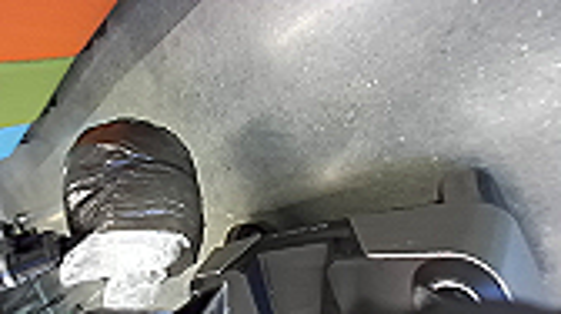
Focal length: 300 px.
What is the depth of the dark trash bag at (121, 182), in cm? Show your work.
Real size ≈ 22.8 cm
Endpoints: (69, 163), (203, 214)
Size in pixels = √((203 - 69)² + (214 - 163)²) = 143 px
Depth = focal length × real size / size in pixels = 300 × 22.8 / 143 = 47.8 cm
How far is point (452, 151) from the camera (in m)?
0.570
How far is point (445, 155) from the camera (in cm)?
57.8
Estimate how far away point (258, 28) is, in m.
0.712
